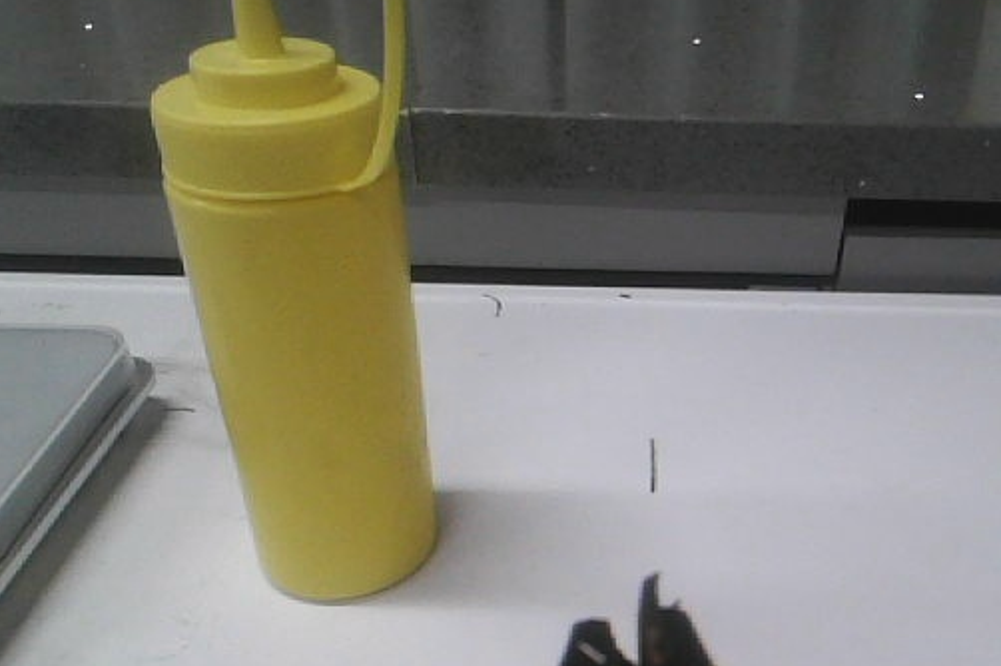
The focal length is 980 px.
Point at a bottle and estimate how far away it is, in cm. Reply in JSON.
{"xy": [274, 132], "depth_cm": 24.4}
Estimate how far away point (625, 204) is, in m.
0.52
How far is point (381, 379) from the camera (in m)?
0.29
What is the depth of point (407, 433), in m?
0.31
